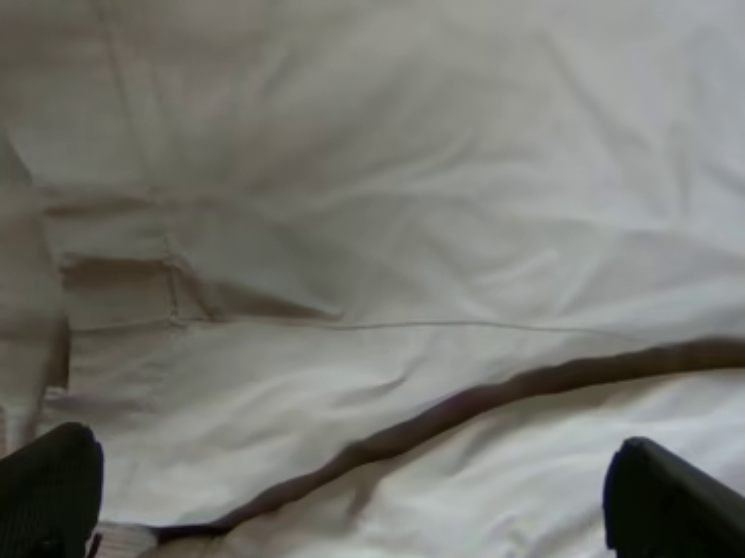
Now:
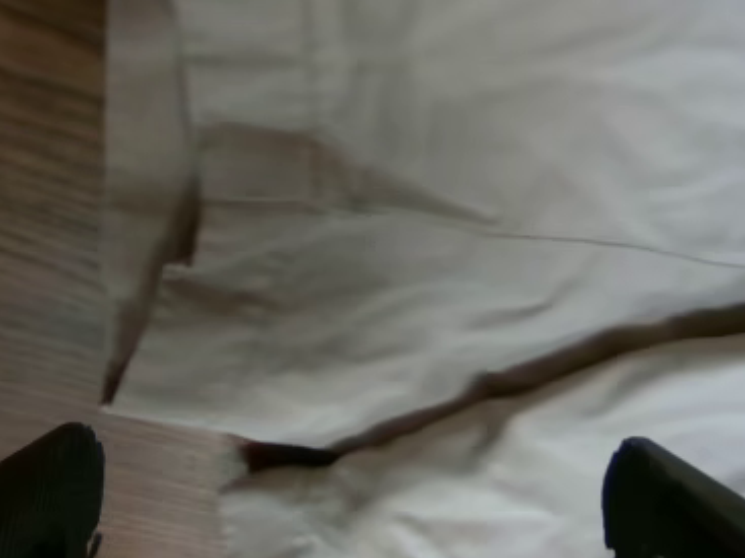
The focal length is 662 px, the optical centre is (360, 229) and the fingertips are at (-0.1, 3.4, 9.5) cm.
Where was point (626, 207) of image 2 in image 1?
[455, 292]
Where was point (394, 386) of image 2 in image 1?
[273, 463]
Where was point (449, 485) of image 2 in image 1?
[328, 547]
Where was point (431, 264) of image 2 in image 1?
[289, 358]
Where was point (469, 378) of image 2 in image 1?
[342, 448]
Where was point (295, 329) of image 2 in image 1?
[175, 427]
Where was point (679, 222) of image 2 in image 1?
[505, 299]
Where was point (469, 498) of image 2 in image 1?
[349, 555]
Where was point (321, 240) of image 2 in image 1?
[189, 348]
